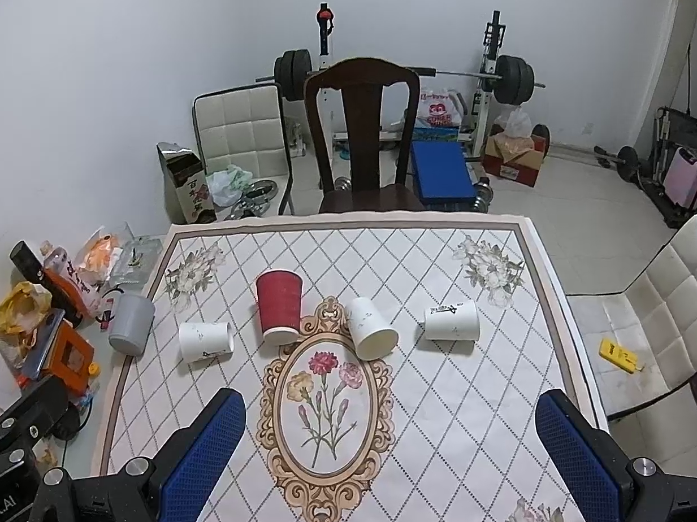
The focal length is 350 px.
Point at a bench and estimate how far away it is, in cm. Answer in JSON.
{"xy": [443, 174], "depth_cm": 181.6}
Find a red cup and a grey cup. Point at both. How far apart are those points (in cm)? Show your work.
Red cup: pixel (278, 305), depth ≈ 57.1 cm
Grey cup: pixel (131, 323), depth ≈ 53.8 cm
Offset across the image ≈ 31.5 cm
Depth offset = 57.1 - 53.8 = 3.3 cm
Straight-line distance = √(offset across the image² + depth offset²) = √(31.5² + 3.3²) = 31.7 cm
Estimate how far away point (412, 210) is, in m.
1.384
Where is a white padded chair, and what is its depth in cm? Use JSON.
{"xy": [670, 320], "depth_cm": 84.7}
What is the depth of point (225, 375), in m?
0.557
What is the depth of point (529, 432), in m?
0.505
